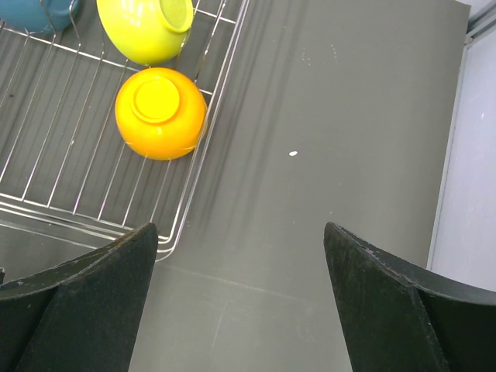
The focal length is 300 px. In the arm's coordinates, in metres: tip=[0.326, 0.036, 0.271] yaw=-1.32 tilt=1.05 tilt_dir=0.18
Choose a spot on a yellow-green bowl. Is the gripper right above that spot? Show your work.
Yellow-green bowl: pixel (149, 30)
Spot straight below the gripper: (216, 236)
Error right in the image ≈ -0.082 m
Error up in the image ≈ 0.213 m
Image right, in the arm's axes = (cos(yaw), sin(yaw)) = (cos(-1.32), sin(-1.32)) = (0.248, -0.969)
Image up, in the arm's axes = (-sin(yaw), cos(yaw)) = (0.969, 0.248)
Move = error right × image right + error up × image up = -0.082 × (0.248, -0.969) + 0.213 × (0.969, 0.248) = (0.186, 0.132) m
Target = tip + move = (0.326, 0.036) + (0.186, 0.132) = (0.512, 0.168) m
Length of the move = √(0.186² + 0.132²) = 0.228 m
Lined up (within 0.02 m)? 0.228 ≥ 0.02, so no
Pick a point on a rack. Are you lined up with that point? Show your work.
Rack: pixel (76, 186)
Spot straight below the gripper: (216, 236)
Error right in the image ≈ -0.179 m
Error up in the image ≈ 0.059 m
Image right, in the arm's axes = (cos(yaw), sin(yaw)) = (cos(-1.32), sin(-1.32)) = (0.248, -0.969)
Image up, in the arm's axes = (-sin(yaw), cos(yaw)) = (0.969, 0.248)
Move = error right × image right + error up × image up = -0.179 × (0.248, -0.969) + 0.059 × (0.969, 0.248) = (0.013, 0.188) m
Target = tip + move = (0.326, 0.036) + (0.013, 0.188) = (0.339, 0.224) m
Length of the move = √(0.013² + 0.188²) = 0.188 m
Lined up (within 0.02 m)? 0.188 ≥ 0.02, so no
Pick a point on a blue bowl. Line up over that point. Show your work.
Blue bowl: pixel (25, 15)
Spot straight below the gripper: (216, 236)
Error right in the image ≈ -0.218 m
Error up in the image ≈ 0.236 m
Image right, in the arm's axes = (cos(yaw), sin(yaw)) = (cos(-1.32), sin(-1.32)) = (0.248, -0.969)
Image up, in the arm's axes = (-sin(yaw), cos(yaw)) = (0.969, 0.248)
Move = error right × image right + error up × image up = -0.218 × (0.248, -0.969) + 0.236 × (0.969, 0.248) = (0.175, 0.270) m
Target = tip + move = (0.326, 0.036) + (0.175, 0.270) = (0.501, 0.306) m
Length of the move = √(0.175² + 0.270²) = 0.322 m
Lined up before moving (within 0.02 m)? 0.322 ≥ 0.02, so no
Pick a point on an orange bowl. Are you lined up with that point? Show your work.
Orange bowl: pixel (160, 106)
Spot straight below the gripper: (216, 236)
Error right in the image ≈ -0.067 m
Error up in the image ≈ 0.136 m
Image right, in the arm's axes = (cos(yaw), sin(yaw)) = (cos(-1.32), sin(-1.32)) = (0.248, -0.969)
Image up, in the arm's axes = (-sin(yaw), cos(yaw)) = (0.969, 0.248)
Move = error right × image right + error up × image up = -0.067 × (0.248, -0.969) + 0.136 × (0.969, 0.248) = (0.115, 0.099) m
Target = tip + move = (0.326, 0.036) + (0.115, 0.099) = (0.441, 0.135) m
Length of the move = √(0.115² + 0.099²) = 0.152 m
Lined up (within 0.02 m)? 0.152 ≥ 0.02, so no
